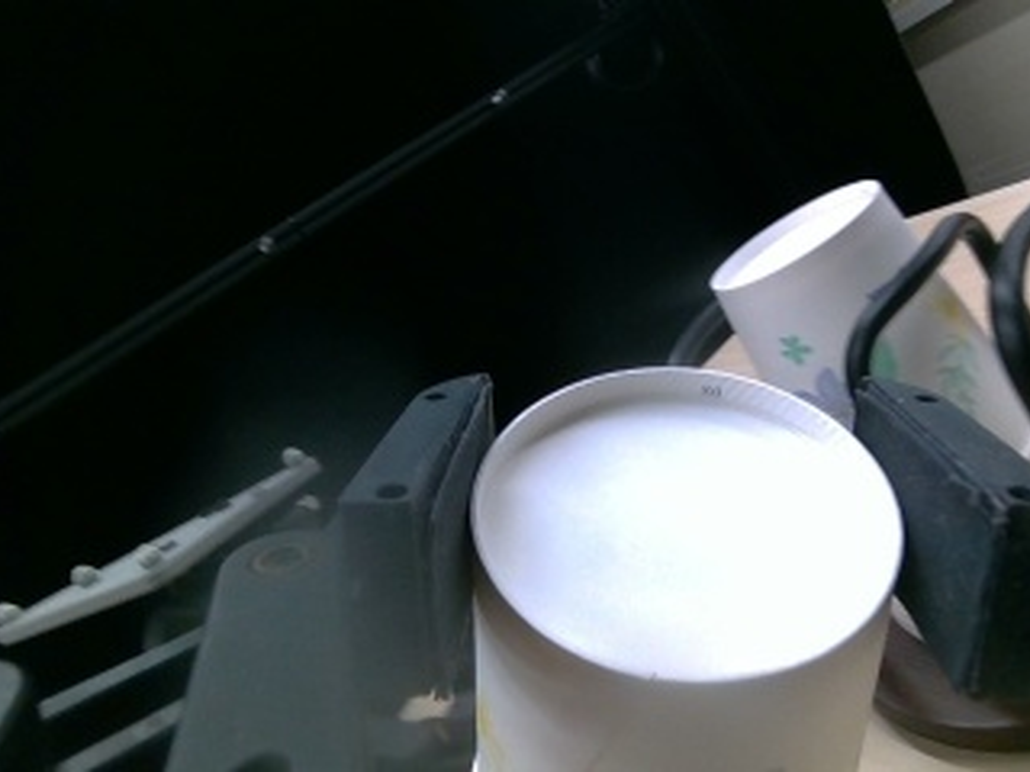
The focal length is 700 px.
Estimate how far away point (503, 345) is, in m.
1.298
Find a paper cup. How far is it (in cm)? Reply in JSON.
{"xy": [690, 519], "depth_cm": 8.6}
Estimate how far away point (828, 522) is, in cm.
8.4
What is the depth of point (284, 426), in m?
1.119
